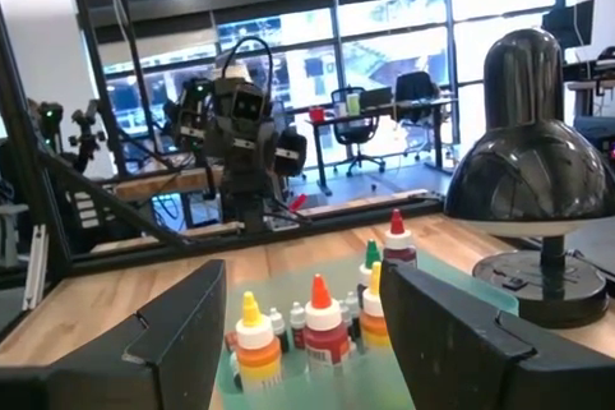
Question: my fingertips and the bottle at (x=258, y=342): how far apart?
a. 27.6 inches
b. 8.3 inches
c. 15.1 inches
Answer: b.

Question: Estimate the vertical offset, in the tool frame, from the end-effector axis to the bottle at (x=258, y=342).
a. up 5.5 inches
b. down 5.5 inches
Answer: b.

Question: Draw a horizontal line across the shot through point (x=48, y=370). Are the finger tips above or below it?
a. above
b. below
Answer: a.

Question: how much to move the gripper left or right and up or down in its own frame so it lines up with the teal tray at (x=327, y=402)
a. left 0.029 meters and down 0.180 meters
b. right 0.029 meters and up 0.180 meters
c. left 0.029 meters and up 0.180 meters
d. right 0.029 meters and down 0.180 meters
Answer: d.

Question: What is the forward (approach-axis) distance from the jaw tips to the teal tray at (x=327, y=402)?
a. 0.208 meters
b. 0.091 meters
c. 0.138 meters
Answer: c.

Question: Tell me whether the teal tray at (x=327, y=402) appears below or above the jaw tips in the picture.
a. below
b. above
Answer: a.

